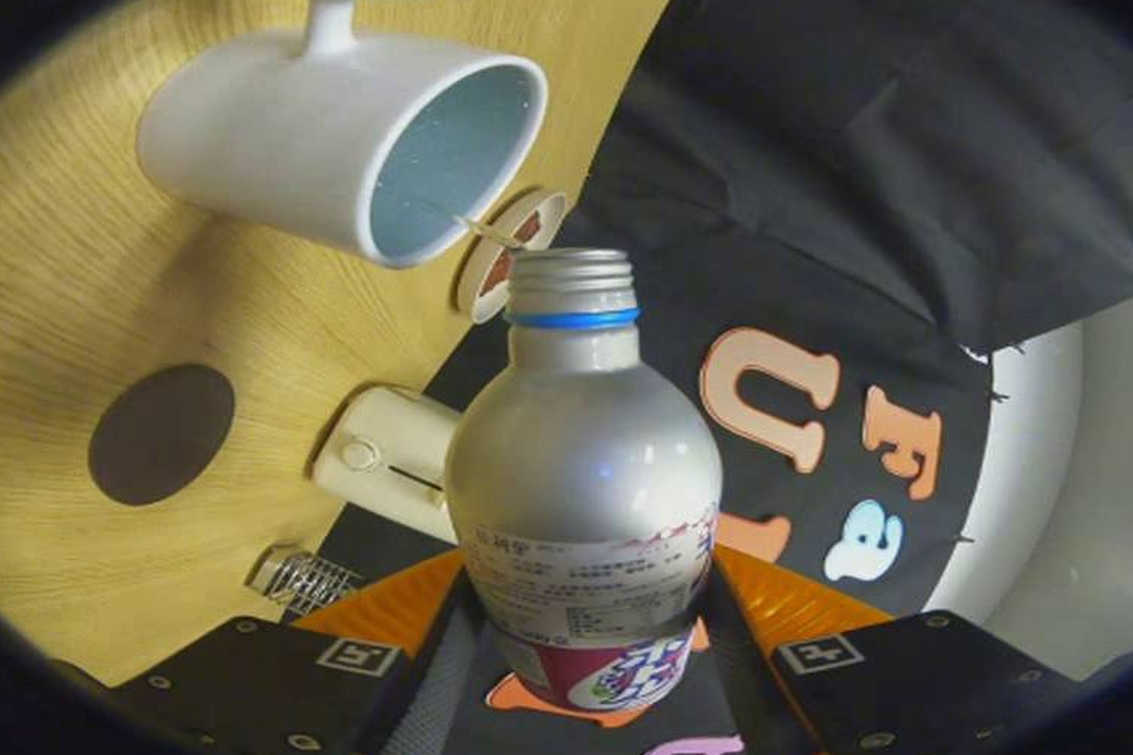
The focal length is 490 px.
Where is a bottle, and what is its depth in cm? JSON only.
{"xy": [582, 459], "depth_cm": 9.3}
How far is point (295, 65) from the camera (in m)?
0.069
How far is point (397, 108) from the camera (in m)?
0.070
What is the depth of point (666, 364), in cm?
85.6
